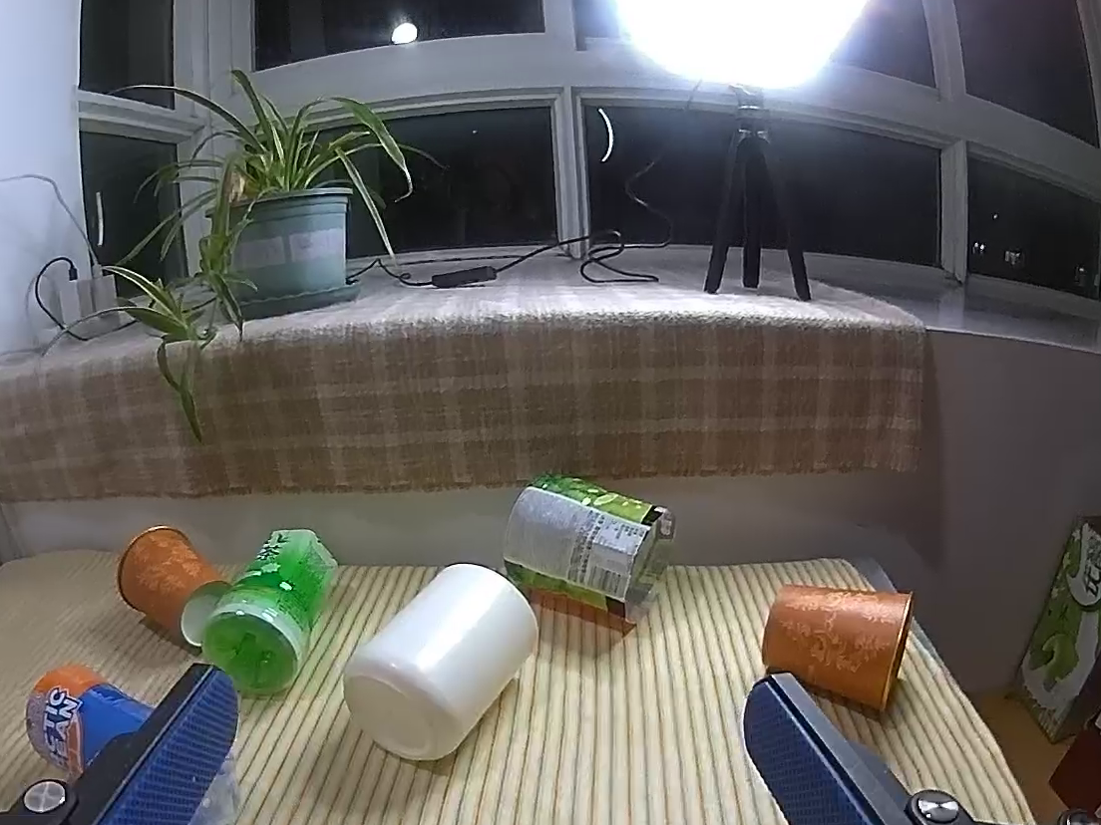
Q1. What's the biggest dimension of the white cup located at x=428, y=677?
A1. about 11.3 centimetres

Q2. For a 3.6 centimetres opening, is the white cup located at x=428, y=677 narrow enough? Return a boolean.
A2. false

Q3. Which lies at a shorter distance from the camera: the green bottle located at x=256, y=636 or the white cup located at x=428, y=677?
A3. the white cup

